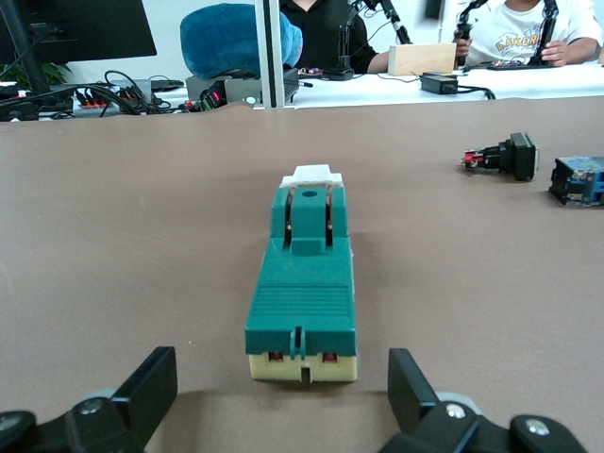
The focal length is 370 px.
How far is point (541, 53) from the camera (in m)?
1.290
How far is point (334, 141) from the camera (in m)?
0.488
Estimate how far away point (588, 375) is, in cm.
15.0
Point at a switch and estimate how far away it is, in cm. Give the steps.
Pixel: (304, 293)
Edges: (259, 275), (353, 272)
Size in pixels = √((353 - 259)² + (275 - 272)²) = 94 px
Actual size ≈ 4.3 cm
Distance = focal length · actual size / size in pixels = 370 · 4.3 / 94 = 16.9 cm
